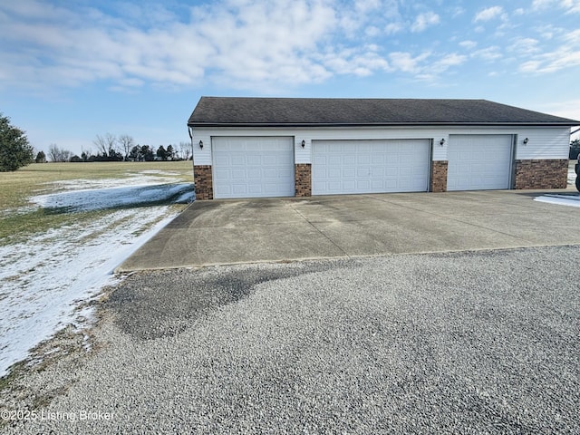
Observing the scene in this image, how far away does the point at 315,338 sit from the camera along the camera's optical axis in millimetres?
2543

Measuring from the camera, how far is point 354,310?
3012mm

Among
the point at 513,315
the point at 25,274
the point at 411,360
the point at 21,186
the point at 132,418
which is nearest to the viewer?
the point at 132,418

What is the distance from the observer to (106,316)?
2990mm

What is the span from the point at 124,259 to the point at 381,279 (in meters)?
3.86

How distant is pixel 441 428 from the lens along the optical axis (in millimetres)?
1637

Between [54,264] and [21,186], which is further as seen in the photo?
[21,186]

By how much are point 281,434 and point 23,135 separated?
144ft

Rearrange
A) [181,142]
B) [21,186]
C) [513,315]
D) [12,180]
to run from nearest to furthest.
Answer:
[513,315] < [21,186] < [12,180] < [181,142]

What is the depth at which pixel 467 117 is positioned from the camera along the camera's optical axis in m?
13.6

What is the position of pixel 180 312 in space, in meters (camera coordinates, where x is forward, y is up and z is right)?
(3.05, -0.95, -1.10)

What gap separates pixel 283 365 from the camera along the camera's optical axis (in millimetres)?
2203

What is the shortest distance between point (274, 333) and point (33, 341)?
6.69 ft

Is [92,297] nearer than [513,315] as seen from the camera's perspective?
No

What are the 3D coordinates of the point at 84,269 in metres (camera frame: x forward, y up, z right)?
(4.44, -0.76, -3.00)

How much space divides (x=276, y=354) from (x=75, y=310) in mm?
2253

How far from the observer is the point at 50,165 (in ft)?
159

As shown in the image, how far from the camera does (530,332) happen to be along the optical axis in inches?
101

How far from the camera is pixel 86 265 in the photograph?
4.60 metres

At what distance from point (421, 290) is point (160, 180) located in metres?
21.3

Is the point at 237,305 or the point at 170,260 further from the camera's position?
the point at 170,260

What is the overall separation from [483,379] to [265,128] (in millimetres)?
11224

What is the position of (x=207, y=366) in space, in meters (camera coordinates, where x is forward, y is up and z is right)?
(2.21, -1.08, -0.60)
